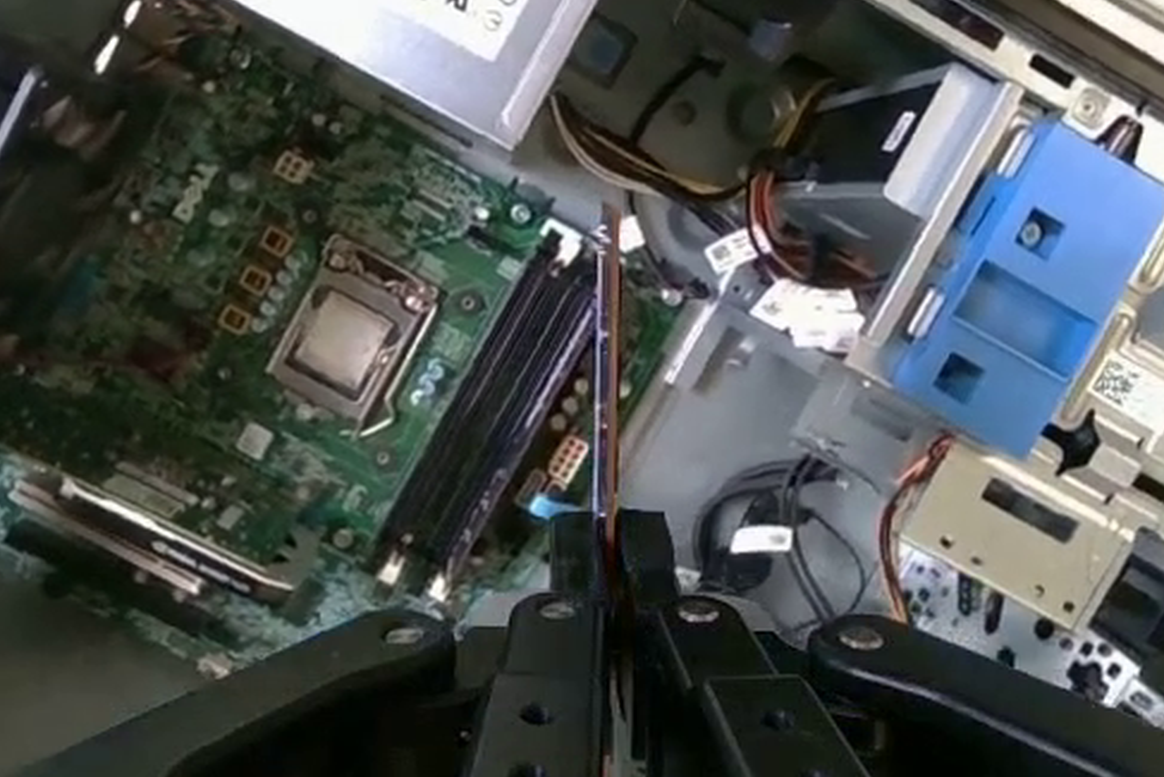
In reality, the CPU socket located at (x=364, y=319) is 4.9 centimetres wide.
